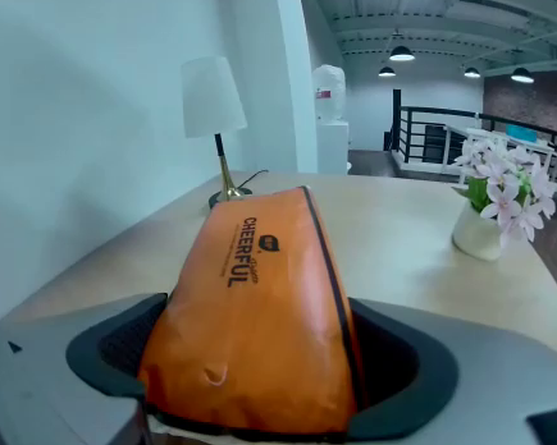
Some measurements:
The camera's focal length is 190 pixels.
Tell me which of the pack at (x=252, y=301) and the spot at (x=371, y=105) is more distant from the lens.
Comparing the pack at (x=252, y=301) with the spot at (x=371, y=105), the object at greater depth is the spot at (x=371, y=105).
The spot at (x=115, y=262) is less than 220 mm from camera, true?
no
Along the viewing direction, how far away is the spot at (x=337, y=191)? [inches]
The spot at (x=337, y=191) is at a depth of 21.9 in.
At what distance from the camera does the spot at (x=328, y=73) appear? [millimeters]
The distance from the camera to the spot at (x=328, y=73) is 1223 mm.
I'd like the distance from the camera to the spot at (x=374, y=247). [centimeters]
The z-distance from the camera to the spot at (x=374, y=247) is 34.3 cm.
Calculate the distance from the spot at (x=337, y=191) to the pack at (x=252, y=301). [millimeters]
distance from the spot at (x=337, y=191) to the pack at (x=252, y=301) is roughly 526 mm
